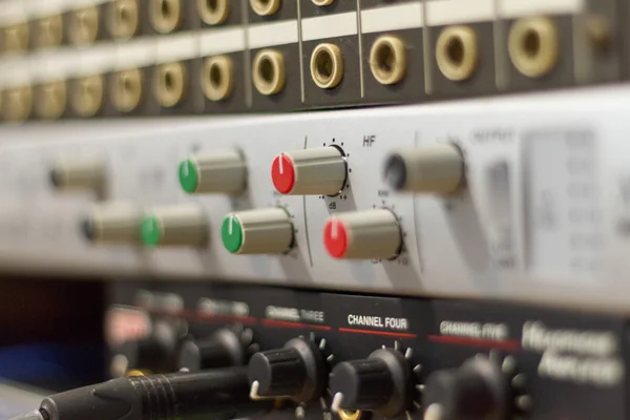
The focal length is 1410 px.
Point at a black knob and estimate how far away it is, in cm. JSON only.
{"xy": [374, 383], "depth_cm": 32.9}
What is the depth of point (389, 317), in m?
0.345
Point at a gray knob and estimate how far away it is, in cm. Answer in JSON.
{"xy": [426, 169], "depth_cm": 31.6}
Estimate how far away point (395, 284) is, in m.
0.341
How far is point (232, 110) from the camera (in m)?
0.392
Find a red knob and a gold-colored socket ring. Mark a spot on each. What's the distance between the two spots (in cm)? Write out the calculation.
Red knob: pixel (335, 237), depth ~ 33.6 cm
Gold-colored socket ring: pixel (533, 46), depth ~ 31.0 cm
Gap across the image ~ 6.1 cm
Depth gap = 33.6 - 31.0 = 2.6 cm
Straight-line distance = sqrt(gap across the image**2 + depth gap**2) = sqrt(6.1**2 + 2.6**2) = 6.6 cm
